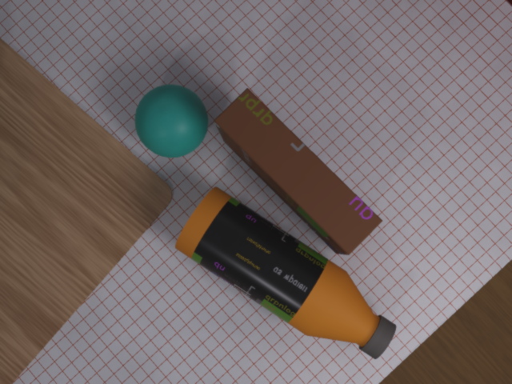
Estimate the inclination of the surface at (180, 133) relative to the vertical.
52°
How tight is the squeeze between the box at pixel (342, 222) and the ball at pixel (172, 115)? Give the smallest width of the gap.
1.2 cm
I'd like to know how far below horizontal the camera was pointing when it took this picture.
84°
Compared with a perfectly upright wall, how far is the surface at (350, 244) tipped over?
89°
